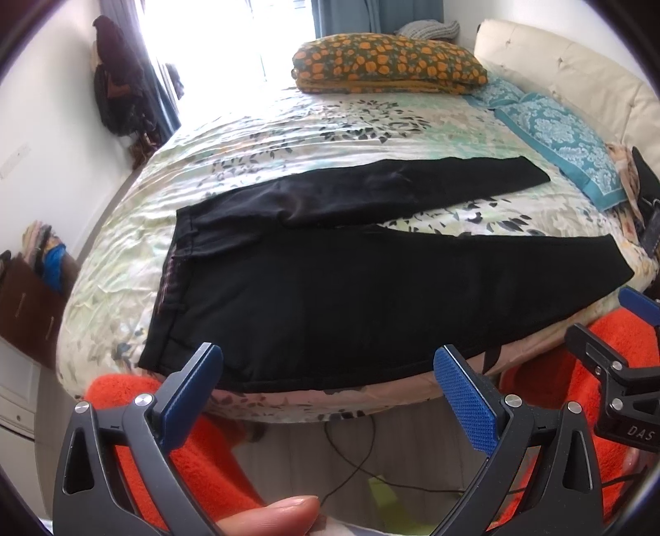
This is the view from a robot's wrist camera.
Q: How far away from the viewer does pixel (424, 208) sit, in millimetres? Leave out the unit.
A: 423
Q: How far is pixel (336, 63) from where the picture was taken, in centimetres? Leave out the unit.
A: 81.3
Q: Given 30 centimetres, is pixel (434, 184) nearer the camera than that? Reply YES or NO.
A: NO
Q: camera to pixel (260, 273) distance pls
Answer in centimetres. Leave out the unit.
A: 34.5
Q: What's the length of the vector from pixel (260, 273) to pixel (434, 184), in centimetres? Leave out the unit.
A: 38.0
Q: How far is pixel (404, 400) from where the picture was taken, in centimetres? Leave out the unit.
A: 29.3
